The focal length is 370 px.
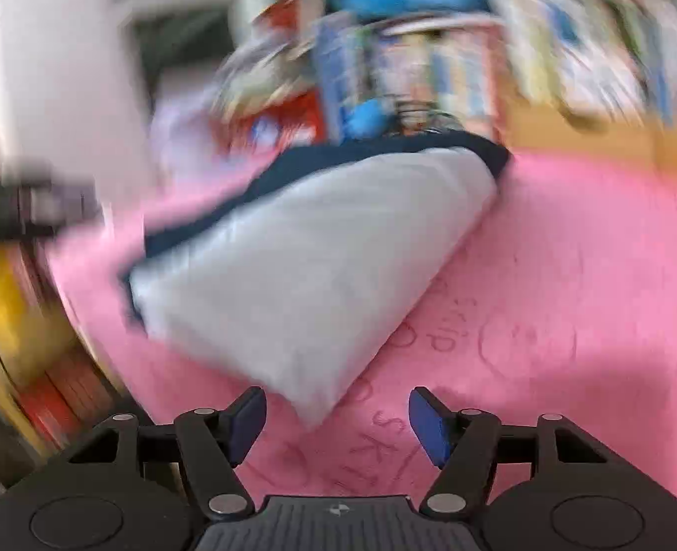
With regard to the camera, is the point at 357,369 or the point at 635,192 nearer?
the point at 357,369

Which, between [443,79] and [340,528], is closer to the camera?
[340,528]

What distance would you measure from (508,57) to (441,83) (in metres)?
0.136

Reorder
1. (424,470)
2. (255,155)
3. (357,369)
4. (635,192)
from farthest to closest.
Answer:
(255,155) > (635,192) > (357,369) > (424,470)

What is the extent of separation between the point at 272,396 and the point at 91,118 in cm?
77.7

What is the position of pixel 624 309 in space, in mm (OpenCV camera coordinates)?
(175, 17, 176)

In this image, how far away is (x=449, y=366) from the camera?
6.68 inches

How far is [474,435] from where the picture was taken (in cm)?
7.7

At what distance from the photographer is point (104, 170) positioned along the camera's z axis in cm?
66.5

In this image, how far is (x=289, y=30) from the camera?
62.1 cm

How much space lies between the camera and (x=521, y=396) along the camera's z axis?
0.144 metres

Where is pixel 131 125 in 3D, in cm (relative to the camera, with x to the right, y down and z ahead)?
(-46.5, -35.0, 69.7)

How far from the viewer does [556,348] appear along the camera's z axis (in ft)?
0.535

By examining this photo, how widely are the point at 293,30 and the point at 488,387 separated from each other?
0.731 metres

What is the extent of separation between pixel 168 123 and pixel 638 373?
0.855m

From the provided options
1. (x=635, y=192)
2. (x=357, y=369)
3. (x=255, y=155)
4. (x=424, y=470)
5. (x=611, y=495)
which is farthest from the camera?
(x=255, y=155)

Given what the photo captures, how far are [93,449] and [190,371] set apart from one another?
0.444 ft

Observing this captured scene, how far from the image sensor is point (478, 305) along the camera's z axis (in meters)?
0.207

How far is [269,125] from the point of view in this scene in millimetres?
746

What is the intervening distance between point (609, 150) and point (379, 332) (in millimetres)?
479

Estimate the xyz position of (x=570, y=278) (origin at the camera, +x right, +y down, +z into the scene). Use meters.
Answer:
(0.156, -0.001, 0.214)

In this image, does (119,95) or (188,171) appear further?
(188,171)

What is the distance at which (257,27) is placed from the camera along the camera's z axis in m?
0.670
